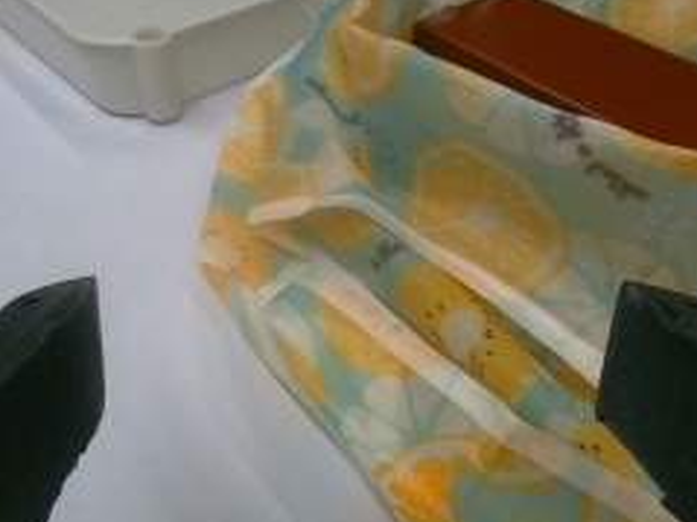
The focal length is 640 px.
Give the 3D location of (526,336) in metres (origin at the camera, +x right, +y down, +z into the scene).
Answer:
(0.046, 0.020, 0.169)

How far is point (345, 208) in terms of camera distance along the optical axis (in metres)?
0.193

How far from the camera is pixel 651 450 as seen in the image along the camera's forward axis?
0.088 metres

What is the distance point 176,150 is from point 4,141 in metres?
0.076

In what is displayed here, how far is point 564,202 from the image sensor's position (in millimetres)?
158

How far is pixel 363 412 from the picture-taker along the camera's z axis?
16.5cm

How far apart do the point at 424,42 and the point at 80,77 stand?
0.153 m

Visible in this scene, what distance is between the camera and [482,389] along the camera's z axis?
0.162 meters

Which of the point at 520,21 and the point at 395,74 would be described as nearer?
the point at 395,74

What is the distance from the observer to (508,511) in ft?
0.475

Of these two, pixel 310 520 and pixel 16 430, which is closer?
pixel 16 430

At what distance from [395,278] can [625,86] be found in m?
0.090

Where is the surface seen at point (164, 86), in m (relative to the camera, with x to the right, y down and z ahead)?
(-0.077, -0.073, 0.260)

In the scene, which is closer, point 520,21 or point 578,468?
point 578,468

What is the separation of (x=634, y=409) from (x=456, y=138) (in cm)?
9.3

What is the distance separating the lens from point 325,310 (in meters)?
0.187

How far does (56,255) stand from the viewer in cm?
21.2

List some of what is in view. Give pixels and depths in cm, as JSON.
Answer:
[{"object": "box", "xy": [692, 123], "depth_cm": 18.5}]
